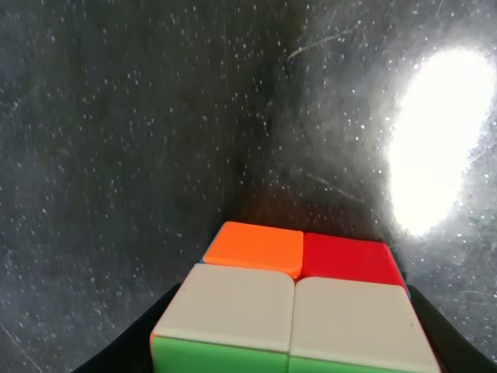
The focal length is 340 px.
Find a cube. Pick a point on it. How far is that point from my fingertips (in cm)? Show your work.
Where the fingertips would meet: at (264, 310), depth ≈ 9.7 cm
Cube: at (358, 333), depth ≈ 6.6 cm
Ahead = object depth - fingertip depth = 6.6 - 9.7 = -3.1 cm
Right of the fingertips ≈ 1.8 cm
Down from the fingertips ≈ -0.7 cm
Distance = √(ahead² + right² + down²) = √((-3.1)² + 1.8² + (-0.7)²) = 3.7 cm
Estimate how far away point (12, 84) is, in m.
0.105
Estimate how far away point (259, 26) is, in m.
0.091
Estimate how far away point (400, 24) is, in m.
0.087
